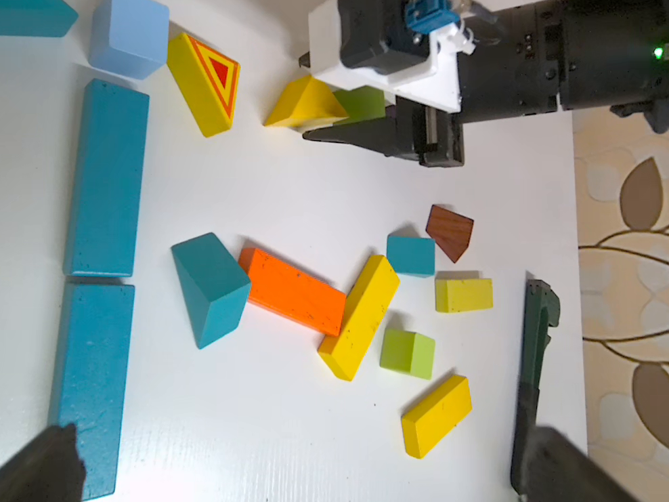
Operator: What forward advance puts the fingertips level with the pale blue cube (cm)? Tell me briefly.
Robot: 16.7 centimetres more.
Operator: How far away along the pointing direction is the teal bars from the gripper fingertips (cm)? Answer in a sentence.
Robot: I'd say 13.7 centimetres.
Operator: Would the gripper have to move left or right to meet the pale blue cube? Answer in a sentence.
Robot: For the pale blue cube, it's left.
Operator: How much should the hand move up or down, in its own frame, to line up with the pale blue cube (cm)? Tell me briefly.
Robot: About 5.4 centimetres up.
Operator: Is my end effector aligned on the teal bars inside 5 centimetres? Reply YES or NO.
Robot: NO.
